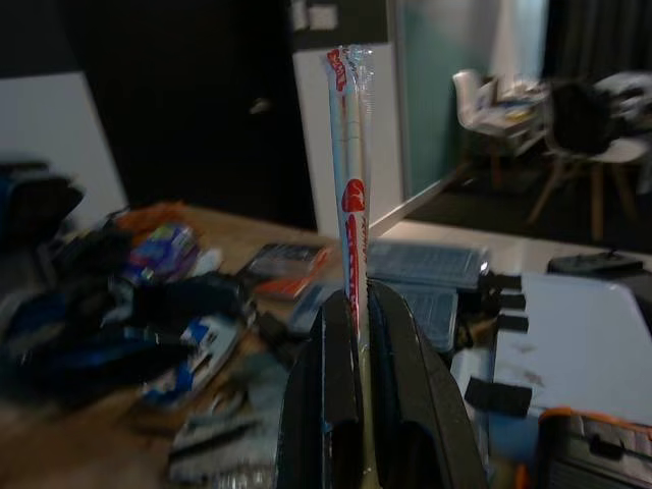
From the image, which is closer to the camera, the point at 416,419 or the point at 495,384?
the point at 416,419

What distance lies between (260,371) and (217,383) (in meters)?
0.045

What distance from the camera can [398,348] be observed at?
0.255 feet

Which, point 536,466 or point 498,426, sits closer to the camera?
point 536,466

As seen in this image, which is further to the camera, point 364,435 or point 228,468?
point 228,468

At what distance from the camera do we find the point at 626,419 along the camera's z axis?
0.226 metres

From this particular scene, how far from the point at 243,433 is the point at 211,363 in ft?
0.302

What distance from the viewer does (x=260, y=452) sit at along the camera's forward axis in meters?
0.291

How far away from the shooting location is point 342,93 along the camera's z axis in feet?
0.375

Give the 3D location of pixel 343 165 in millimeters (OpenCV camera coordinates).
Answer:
(5, -19, 106)

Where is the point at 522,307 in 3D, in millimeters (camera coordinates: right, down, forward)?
(159, 55, 335)

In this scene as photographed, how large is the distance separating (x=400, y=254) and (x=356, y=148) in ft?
1.216

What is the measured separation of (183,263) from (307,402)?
524mm

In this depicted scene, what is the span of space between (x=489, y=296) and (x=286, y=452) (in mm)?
331

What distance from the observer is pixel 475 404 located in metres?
0.257

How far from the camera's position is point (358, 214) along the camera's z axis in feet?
0.338

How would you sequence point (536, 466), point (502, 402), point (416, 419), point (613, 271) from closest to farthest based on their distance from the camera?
point (416, 419) < point (536, 466) < point (502, 402) < point (613, 271)

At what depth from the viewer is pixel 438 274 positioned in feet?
1.354

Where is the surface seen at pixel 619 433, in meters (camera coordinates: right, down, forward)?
(0.134, 0.089, 0.188)

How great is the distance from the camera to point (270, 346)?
36.9cm

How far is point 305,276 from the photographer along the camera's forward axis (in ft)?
1.660

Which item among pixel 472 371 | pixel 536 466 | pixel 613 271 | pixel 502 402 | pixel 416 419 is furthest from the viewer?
pixel 613 271
